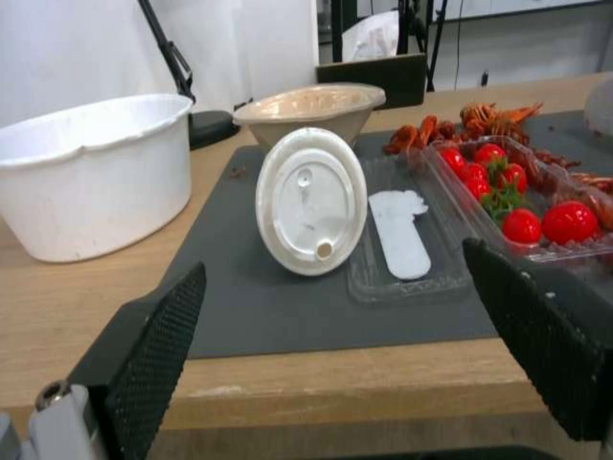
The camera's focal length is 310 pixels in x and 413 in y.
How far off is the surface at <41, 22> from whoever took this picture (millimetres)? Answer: Roughly 711 millimetres
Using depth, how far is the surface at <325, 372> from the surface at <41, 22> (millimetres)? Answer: Roughly 920 millimetres
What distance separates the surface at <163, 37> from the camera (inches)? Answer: Roughly 24.4 inches
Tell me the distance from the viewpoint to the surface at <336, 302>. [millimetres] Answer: Roughly 238 millimetres
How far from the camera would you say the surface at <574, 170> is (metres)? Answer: Roughly 0.363 metres
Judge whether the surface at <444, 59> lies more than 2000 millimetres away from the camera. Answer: Yes
